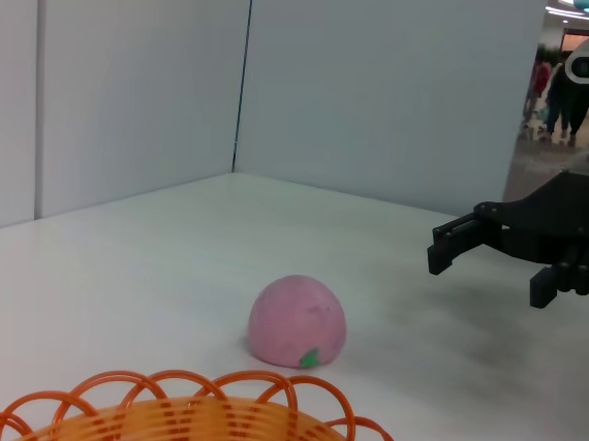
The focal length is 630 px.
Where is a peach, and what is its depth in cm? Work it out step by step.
Position in the image: (297, 321)
Edge pixels: (248, 321), (345, 321)
Span in the image = 345 - 248 = 97 px
True span ≈ 6.0 cm
Distance = focal length × true span / span in the image = 630 × 6.0 / 97 = 39.0 cm
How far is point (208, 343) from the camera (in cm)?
40.3
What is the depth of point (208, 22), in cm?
78.4
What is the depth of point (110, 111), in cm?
66.3
